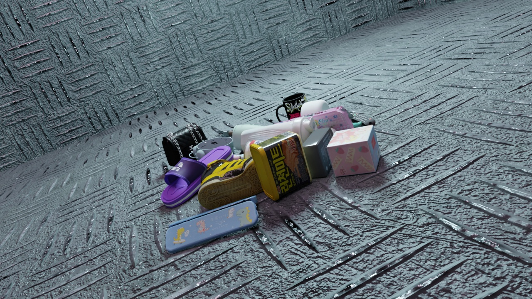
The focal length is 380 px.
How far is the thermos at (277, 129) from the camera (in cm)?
105.7
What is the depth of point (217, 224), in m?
0.809
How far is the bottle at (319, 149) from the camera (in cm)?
94.9
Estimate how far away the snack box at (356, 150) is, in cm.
86.8
